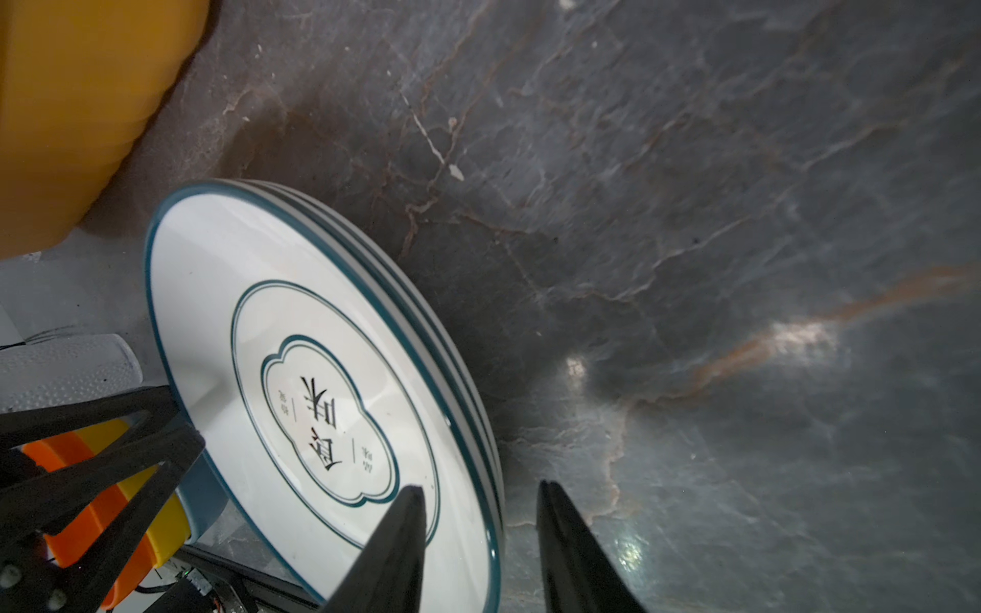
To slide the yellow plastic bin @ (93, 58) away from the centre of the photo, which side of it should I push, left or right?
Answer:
Right.
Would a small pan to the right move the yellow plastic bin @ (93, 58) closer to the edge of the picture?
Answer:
Yes.
